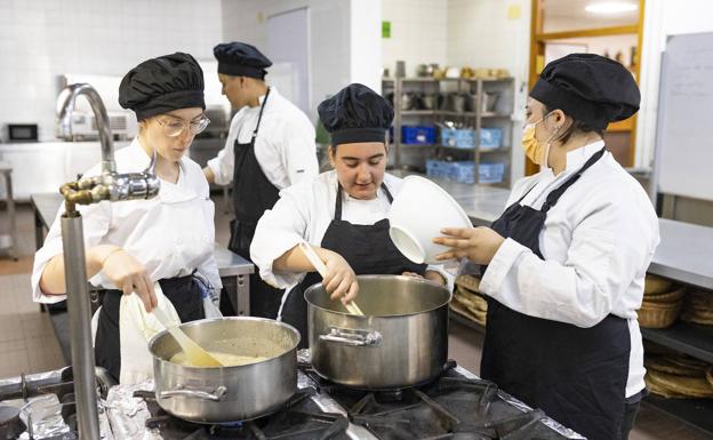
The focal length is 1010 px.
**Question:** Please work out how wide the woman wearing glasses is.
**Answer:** approximately 1.5 feet

